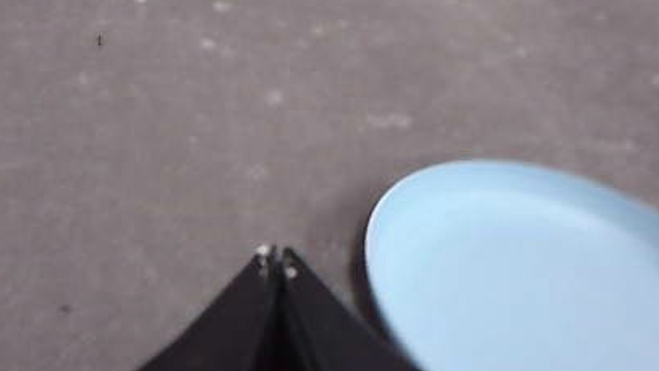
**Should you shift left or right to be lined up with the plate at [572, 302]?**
Right

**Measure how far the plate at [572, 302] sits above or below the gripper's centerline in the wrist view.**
Down: 13.4 cm

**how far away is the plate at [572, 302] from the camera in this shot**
35.7 cm

